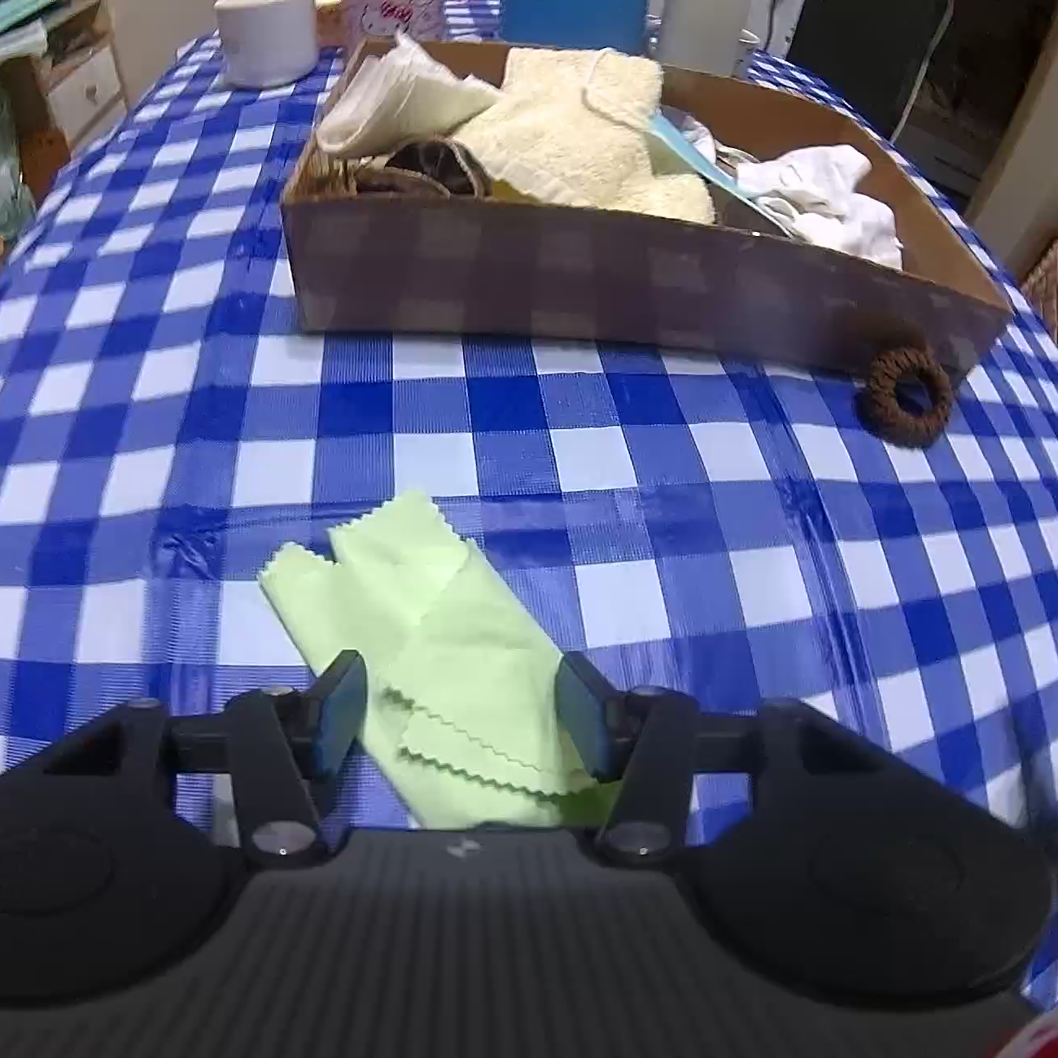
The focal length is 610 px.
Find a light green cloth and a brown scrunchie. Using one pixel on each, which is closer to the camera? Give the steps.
Light green cloth: pixel (435, 642), depth ≈ 16.0 cm
Brown scrunchie: pixel (907, 395), depth ≈ 22.7 cm
Comparison: 16.0 < 22.7
Closer: light green cloth
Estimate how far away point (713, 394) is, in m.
0.23
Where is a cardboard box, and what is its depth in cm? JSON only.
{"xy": [633, 272], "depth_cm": 20.4}
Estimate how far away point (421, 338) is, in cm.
23.7
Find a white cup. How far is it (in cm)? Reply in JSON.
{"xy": [263, 36], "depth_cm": 33.9}
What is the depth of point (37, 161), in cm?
72.5
